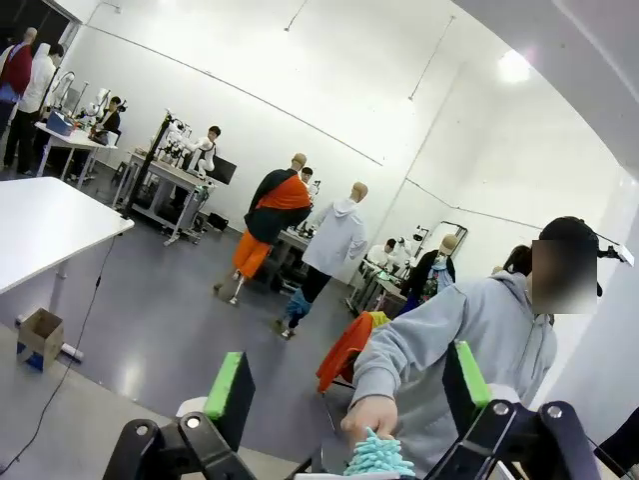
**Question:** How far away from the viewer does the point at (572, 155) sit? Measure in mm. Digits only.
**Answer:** 3609

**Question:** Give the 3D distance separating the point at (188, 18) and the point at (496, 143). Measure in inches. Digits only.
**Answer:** 221.7

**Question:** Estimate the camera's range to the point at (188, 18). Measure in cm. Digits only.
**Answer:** 489.9

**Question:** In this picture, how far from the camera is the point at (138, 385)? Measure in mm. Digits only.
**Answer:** 1783

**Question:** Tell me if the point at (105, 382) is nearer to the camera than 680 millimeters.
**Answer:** No

